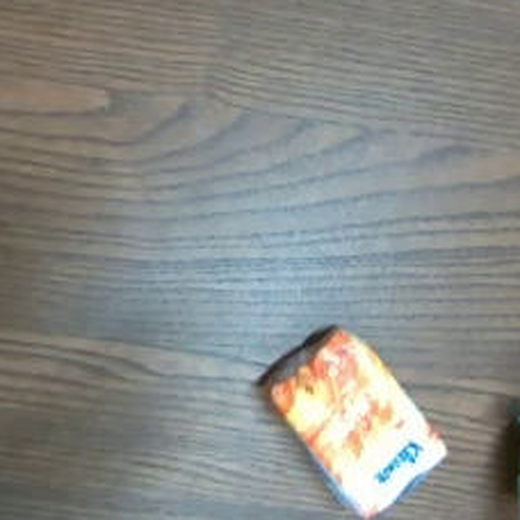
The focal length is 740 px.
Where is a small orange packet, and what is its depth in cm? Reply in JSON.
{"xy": [356, 420], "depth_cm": 33.8}
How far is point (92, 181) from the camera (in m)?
0.363
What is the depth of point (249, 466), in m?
0.361
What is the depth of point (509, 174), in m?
0.383
